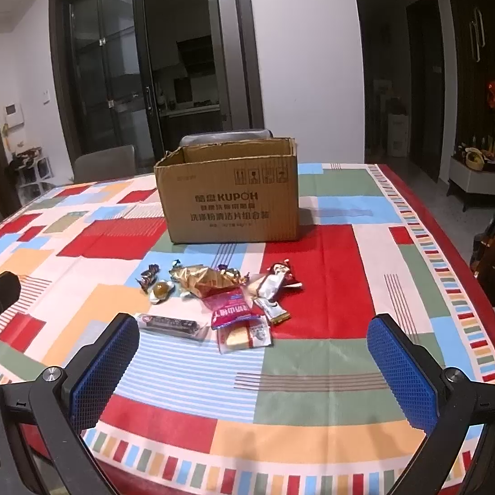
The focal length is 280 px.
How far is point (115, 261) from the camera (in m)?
0.479
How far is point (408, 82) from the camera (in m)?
2.806
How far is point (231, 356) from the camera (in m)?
0.288
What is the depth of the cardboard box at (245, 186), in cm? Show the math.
Physical size ≈ 23.3 cm
Opposite edges: (158, 192), (298, 184)
Size in pixels = √((298 - 158)² + (192 - 184)²) = 140 px
Distance = focal length × physical size / size in pixels = 280 × 23.3 / 140 = 46.6 cm
